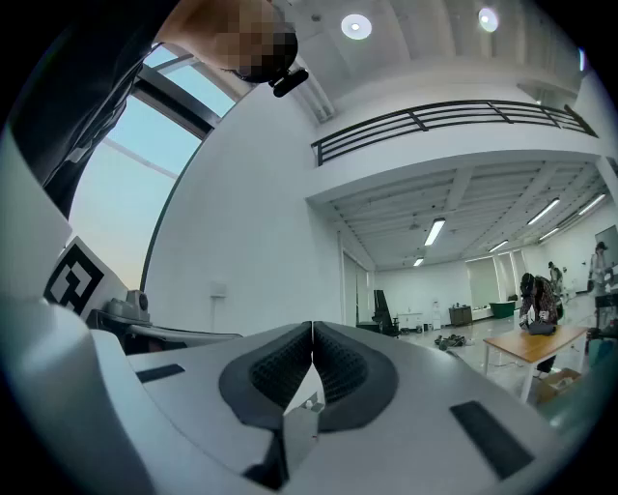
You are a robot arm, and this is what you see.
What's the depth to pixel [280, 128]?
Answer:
1.452m
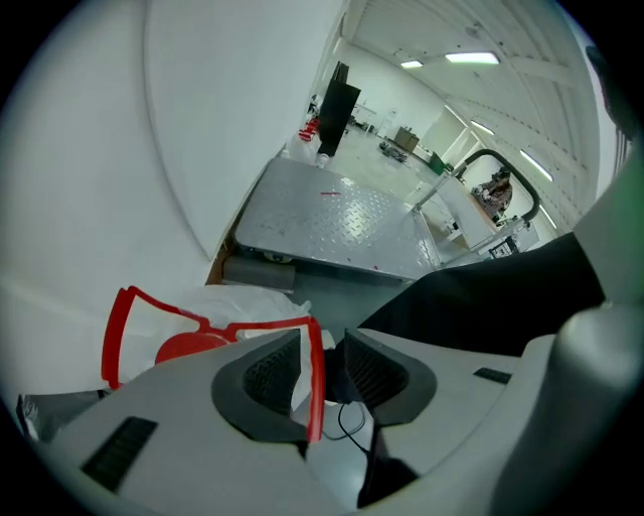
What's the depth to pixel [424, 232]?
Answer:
0.880m
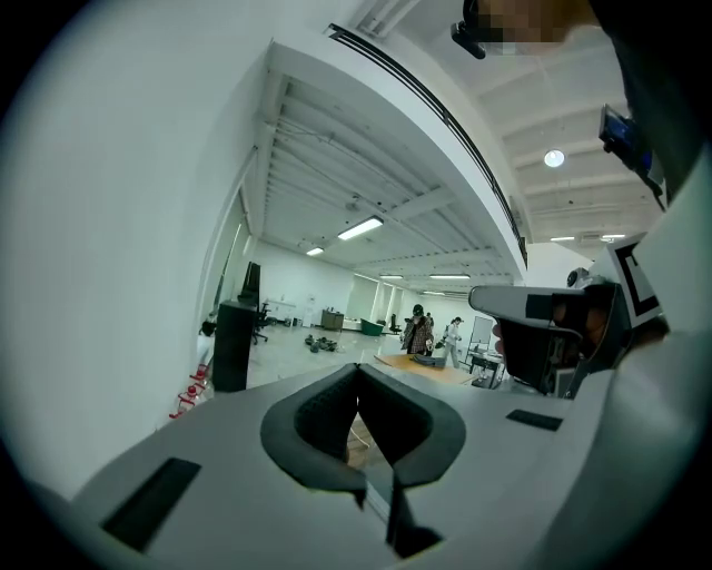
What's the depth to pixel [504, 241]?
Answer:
1.882m
